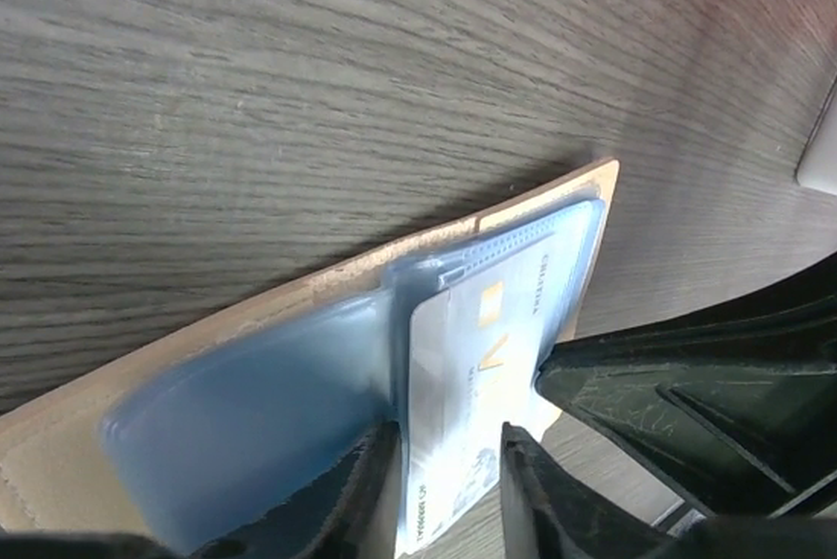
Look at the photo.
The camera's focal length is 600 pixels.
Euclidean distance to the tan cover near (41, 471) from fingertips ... 0.085 metres
